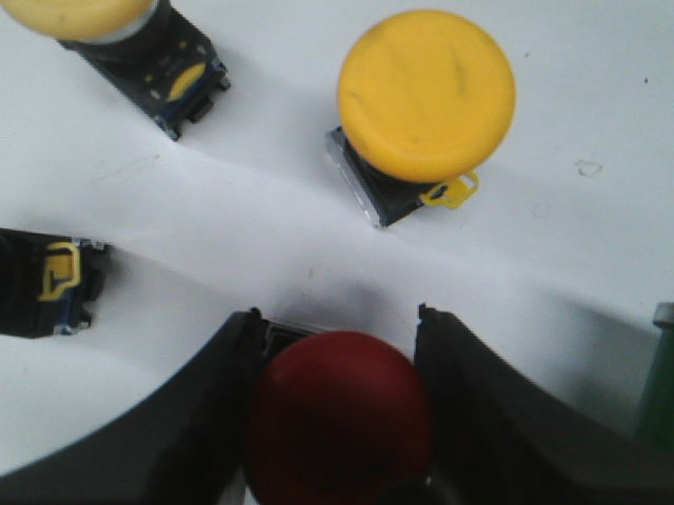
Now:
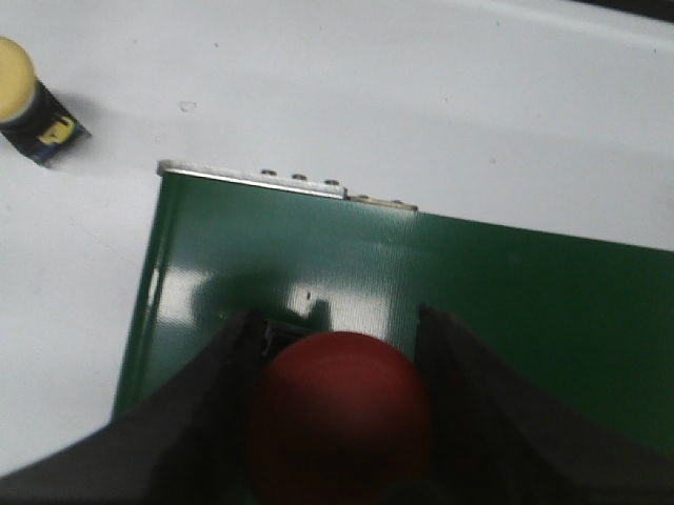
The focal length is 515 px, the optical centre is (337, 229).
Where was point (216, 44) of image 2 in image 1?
[645, 81]
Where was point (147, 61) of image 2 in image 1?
[541, 90]
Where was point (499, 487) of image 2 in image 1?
on the gripper
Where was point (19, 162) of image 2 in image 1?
[337, 206]
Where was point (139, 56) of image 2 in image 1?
[530, 80]
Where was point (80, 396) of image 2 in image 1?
out of view
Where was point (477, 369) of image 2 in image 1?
on the gripper
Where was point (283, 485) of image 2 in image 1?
on the gripper
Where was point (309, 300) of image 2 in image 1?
out of view
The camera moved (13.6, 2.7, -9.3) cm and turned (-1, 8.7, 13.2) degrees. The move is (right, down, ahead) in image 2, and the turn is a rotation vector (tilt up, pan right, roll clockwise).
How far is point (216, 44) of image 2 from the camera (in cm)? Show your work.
Match in image 1: (645, 81)
Lens distortion: small
With the camera's turn undone = (645, 81) rotated by (1, -8.7, -13.2) degrees = (510, 28)
Parallax in x = 510 - 216 = 294 px
Pixels from centre = 510 - 337 = 173 px
Depth = (focal length · move right - pixels from centre · move ahead) / parallax = (515 · 13.6 - 173 · (-9.3)) / 294 = (7004 - (-1608.9)) / 294 = 8612.9 / 294 = 29.3 cm
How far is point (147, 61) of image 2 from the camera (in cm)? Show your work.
Match in image 1: (541, 90)
Lens distortion: small
With the camera's turn undone = (541, 90) rotated by (1, -8.7, -13.2) degrees = (420, 54)
Parallax in x = 420 - 147 = 273 px
Pixels from centre = 420 - 337 = 83 px
Depth = (focal length · move right - pixels from centre · move ahead) / parallax = (515 · 13.6 - 83 · (-9.3)) / 273 = (7004 - (-771.9)) / 273 = 7775.9 / 273 = 28.5 cm
